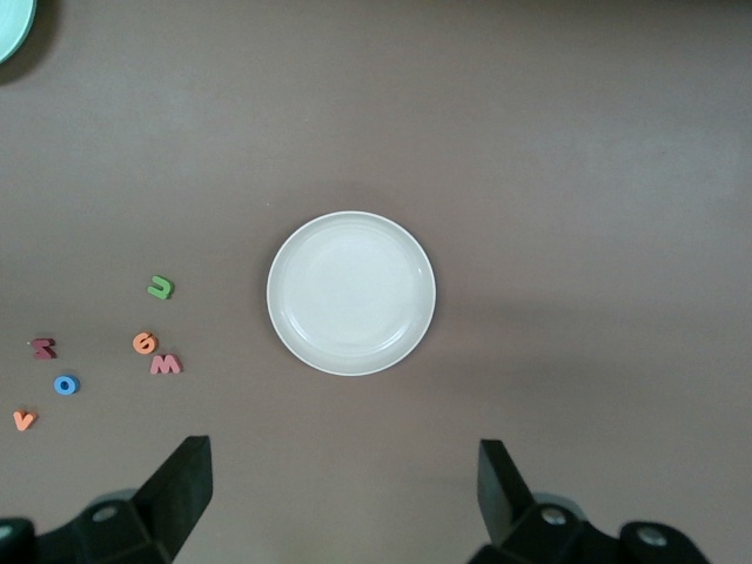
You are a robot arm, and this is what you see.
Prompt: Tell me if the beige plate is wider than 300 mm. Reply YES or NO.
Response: NO

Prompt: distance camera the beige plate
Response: Roughly 555 mm.

